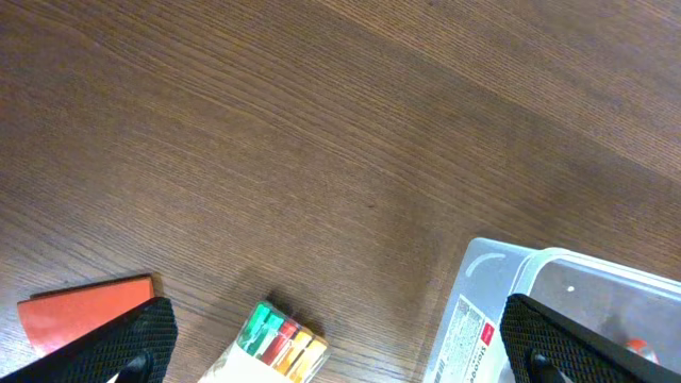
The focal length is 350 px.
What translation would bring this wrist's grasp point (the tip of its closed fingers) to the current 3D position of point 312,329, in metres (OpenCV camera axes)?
(-0.023, 0.081, 0.193)

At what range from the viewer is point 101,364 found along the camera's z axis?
67mm

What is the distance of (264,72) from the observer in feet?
0.895

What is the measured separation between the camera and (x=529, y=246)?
0.303 meters

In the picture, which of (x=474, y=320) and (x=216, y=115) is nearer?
(x=474, y=320)

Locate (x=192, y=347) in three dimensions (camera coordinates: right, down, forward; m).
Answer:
(-0.122, 0.126, 0.280)

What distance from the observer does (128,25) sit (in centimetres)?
26.1

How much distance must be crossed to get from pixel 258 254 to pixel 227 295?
4.1 centimetres

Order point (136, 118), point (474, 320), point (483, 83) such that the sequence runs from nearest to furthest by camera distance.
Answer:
1. point (474, 320)
2. point (136, 118)
3. point (483, 83)

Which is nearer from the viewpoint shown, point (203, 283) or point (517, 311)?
point (517, 311)

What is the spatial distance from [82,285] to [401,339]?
263mm

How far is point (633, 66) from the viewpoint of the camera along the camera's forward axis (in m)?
0.303

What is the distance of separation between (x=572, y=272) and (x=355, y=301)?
7.81 inches

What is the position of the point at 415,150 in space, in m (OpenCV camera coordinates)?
(0.062, -0.035, 0.288)

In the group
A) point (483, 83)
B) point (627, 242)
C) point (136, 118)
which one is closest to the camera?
point (136, 118)

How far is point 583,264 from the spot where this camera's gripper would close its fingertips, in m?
0.176

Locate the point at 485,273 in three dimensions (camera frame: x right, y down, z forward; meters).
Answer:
(0.120, 0.068, 0.285)

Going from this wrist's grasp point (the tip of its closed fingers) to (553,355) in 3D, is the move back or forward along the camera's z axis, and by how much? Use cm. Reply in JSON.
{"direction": "back", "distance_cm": 2.1}

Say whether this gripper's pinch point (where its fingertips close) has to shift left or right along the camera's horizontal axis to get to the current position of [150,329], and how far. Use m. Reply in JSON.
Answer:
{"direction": "left", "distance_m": 0.045}

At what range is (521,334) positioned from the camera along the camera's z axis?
86mm

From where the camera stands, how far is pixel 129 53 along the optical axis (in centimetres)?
26.3

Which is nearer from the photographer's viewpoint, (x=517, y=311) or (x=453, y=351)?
(x=517, y=311)

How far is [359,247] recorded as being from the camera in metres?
0.288

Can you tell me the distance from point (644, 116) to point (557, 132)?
85mm

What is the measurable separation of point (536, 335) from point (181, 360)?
0.286 m

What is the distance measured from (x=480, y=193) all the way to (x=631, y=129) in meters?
0.153

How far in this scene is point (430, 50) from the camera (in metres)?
0.285
